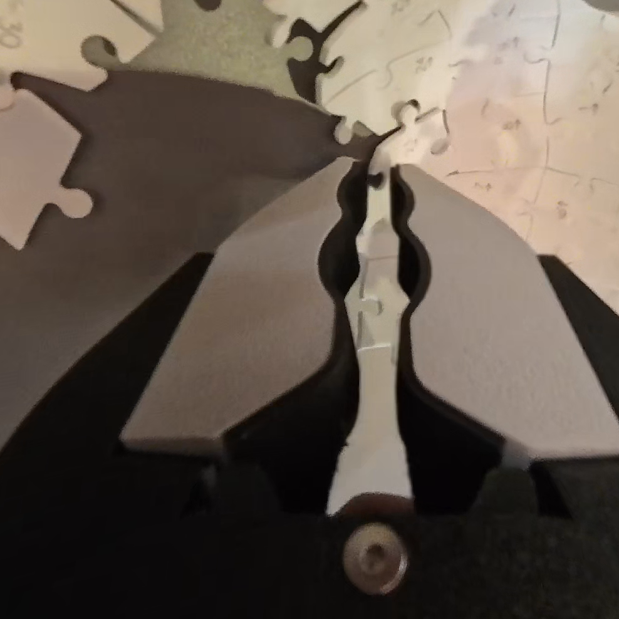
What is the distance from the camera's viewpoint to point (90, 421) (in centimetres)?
7.4

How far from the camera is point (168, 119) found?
0.108m

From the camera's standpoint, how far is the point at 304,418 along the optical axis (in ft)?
0.237

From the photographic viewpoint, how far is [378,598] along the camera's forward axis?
5.3 centimetres

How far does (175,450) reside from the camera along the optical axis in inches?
2.76
